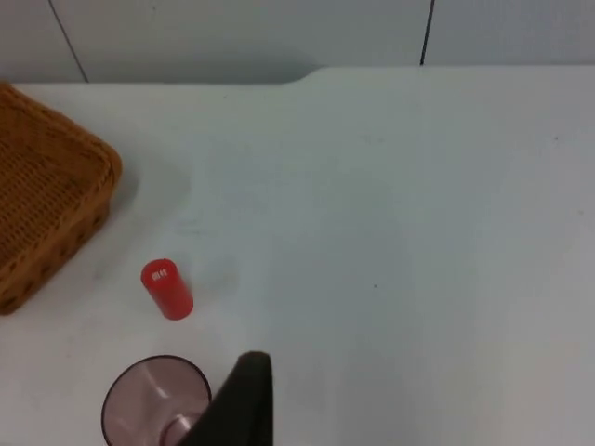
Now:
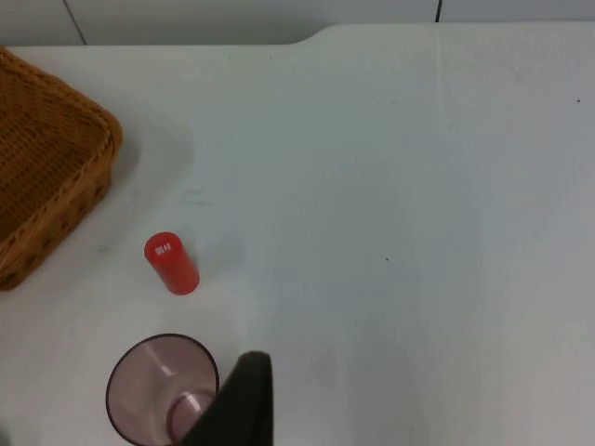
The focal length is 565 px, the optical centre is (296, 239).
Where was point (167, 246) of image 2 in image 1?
[163, 272]
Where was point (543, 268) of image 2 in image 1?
[524, 294]
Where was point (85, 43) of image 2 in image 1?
[86, 80]
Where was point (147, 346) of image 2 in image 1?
[144, 366]
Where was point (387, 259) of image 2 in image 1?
[374, 286]
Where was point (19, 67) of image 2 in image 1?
[24, 102]
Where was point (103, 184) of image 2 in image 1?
[102, 213]
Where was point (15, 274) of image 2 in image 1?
[13, 299]
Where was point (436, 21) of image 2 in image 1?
[421, 64]
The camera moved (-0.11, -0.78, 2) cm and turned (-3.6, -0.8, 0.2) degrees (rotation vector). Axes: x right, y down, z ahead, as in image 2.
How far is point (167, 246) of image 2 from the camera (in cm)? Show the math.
In image 1: (163, 272)
Lens distortion: small
Without the rotation = (163, 272) rotated by (3.6, 0.8, -0.2) degrees = (172, 237)
Parallax in y = 237 - 246 = -9 px, too small to triangulate
Estimated depth ≈ 43.6 cm
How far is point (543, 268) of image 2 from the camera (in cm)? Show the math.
In image 1: (524, 294)
Lens distortion: small
Without the rotation = (524, 294) rotated by (3.6, 0.8, -0.2) degrees = (532, 258)
Parallax in x = 532 - 543 = -11 px
Pixels from centre = 532 - 296 = 236 px
Depth = (focal length * move right - pixels from centre * move ahead) / parallax = (565 * (-0.11) - 236 * 2) / (-11) = (-62.15 - 472) / (-11) = -534.15 / (-11) = 48.6 cm
